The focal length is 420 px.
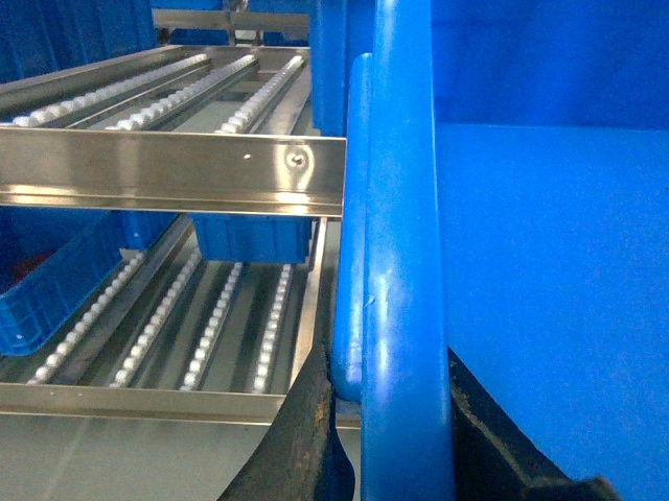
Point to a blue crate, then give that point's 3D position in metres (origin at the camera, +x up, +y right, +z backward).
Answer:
(52, 293), at (-0.077, -0.656, -0.941)

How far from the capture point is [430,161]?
3.64 inches

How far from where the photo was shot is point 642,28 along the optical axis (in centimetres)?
21.5

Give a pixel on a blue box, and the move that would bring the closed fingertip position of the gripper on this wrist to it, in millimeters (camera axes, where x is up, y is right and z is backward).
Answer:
(252,235), offset (89, -260, -1050)

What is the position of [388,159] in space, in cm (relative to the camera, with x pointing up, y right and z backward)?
(2.2, 1.0, -9.3)

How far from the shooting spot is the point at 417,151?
9.3 centimetres

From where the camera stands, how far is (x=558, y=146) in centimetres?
28.8

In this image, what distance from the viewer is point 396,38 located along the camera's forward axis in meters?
0.112

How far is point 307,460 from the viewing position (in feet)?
0.231

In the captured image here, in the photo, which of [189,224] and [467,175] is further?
[189,224]

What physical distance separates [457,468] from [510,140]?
0.263 m

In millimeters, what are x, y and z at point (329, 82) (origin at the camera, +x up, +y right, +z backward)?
(224, -19, -533)

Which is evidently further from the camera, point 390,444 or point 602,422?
point 602,422

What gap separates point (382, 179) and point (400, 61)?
3.9 centimetres

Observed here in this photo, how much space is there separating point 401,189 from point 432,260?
0.057 ft

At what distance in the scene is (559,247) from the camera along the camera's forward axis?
25.9 cm

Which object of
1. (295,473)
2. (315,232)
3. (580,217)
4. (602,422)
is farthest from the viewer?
(315,232)

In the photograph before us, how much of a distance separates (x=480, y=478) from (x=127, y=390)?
0.986m

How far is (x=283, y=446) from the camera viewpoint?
68 mm
